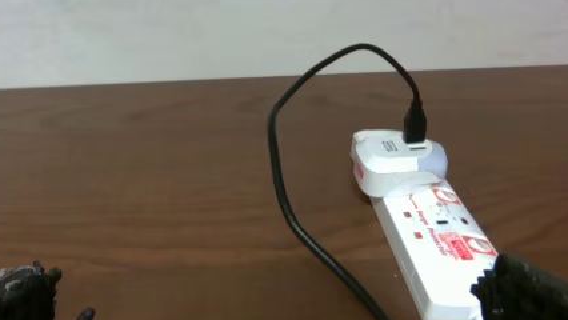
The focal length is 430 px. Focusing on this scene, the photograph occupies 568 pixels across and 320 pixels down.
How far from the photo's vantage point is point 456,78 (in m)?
0.617

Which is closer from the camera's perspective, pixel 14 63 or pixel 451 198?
pixel 451 198

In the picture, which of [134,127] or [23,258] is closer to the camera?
[23,258]

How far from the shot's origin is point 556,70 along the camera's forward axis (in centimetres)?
64.0

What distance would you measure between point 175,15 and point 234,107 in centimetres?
14.9

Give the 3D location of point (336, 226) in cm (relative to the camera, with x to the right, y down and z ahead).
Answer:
(4.2, 5.4, 36.0)

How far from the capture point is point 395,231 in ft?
1.081

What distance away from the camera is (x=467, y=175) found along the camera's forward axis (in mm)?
423

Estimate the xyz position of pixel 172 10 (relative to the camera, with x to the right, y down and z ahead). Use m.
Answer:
(-0.146, -0.196, 0.551)

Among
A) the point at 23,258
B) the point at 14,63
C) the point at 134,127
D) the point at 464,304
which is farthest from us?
the point at 14,63

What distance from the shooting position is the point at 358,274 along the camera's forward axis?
0.319 metres

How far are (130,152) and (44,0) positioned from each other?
0.252 metres

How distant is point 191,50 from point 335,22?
0.200 meters

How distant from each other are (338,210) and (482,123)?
237 millimetres

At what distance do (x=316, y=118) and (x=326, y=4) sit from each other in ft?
0.545

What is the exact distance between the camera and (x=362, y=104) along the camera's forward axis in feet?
1.785

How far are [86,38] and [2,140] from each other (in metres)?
0.175

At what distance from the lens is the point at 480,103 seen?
54.8cm

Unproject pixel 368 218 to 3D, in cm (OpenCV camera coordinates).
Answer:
(7.0, 4.8, 36.9)

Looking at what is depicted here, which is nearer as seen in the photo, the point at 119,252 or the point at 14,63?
the point at 119,252

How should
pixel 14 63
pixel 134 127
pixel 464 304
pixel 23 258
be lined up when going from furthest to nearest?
pixel 14 63
pixel 134 127
pixel 23 258
pixel 464 304

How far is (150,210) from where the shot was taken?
374 mm

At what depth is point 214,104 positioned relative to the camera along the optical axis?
1.787ft
